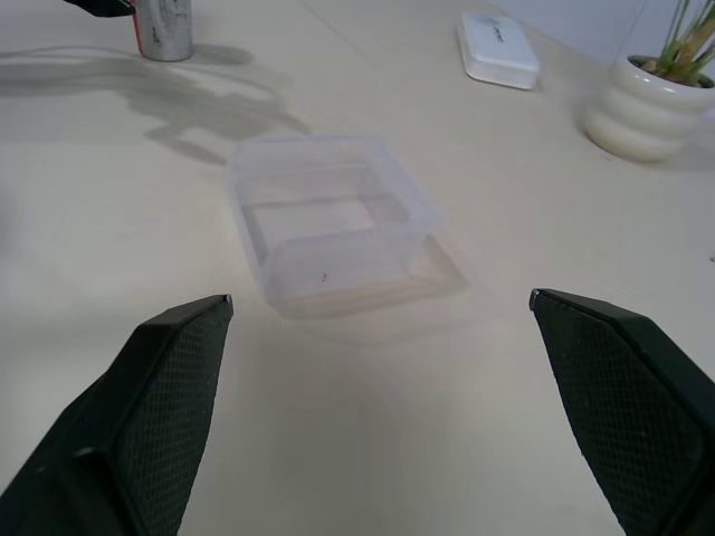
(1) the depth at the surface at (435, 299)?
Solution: The camera is 27.0 centimeters from the surface at (435, 299).
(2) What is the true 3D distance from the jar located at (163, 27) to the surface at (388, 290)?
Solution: Somewhere around 34.3 centimeters.
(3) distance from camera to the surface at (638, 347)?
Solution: Roughly 6.8 centimeters.
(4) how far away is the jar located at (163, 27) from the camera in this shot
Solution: Looks like 41.5 centimeters.
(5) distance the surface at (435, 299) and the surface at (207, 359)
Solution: Around 20.1 centimeters, point to point.
